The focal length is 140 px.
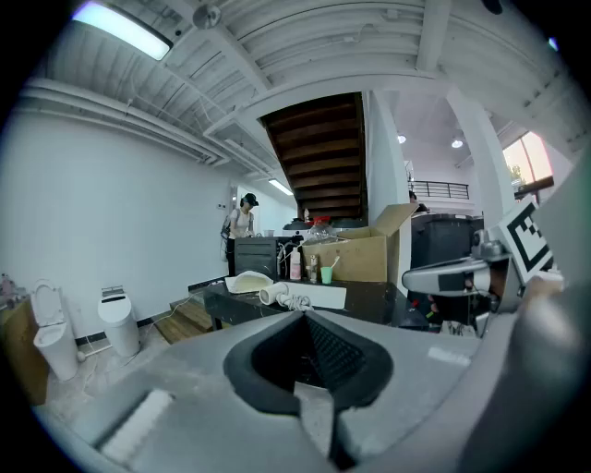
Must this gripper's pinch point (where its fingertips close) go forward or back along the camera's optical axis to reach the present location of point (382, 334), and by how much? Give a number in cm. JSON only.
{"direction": "back", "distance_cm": 5.0}

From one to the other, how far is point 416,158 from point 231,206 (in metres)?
3.989

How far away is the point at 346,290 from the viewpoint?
69.0cm

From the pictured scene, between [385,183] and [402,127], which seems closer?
[385,183]

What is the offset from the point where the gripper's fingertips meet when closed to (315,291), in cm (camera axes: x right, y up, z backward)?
(8.2, -23.2, -61.8)

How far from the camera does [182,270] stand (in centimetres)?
177.6

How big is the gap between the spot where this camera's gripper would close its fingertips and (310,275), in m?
0.847

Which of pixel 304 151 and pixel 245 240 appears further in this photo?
pixel 304 151

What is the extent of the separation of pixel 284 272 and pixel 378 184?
1515 mm

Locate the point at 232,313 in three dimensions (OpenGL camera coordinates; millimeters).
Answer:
(-308, -346, -565)

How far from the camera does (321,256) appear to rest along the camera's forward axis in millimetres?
896

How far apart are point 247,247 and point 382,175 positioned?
1.566 metres

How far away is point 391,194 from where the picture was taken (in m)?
1.058

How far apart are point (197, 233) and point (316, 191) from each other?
2.215m

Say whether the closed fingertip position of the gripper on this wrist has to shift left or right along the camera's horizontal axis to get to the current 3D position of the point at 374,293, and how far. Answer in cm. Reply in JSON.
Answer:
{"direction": "right", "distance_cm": 36.5}

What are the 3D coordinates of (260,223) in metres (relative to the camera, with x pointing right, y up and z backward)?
(-1.046, 0.441, -3.753)

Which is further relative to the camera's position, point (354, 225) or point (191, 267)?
point (191, 267)

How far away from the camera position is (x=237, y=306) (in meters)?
0.548

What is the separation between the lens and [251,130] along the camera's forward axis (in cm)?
161.5

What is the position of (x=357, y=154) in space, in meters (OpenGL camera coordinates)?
(0.860, 1.232, -1.762)

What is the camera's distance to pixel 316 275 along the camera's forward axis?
873mm

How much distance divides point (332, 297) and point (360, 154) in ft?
6.377

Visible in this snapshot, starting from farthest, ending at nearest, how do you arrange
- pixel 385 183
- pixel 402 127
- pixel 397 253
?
pixel 402 127
pixel 385 183
pixel 397 253

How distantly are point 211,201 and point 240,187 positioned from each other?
89.5cm

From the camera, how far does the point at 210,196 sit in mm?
2292

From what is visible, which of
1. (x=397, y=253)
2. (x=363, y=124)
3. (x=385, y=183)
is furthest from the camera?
(x=363, y=124)

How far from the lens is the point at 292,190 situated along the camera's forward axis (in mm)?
2472
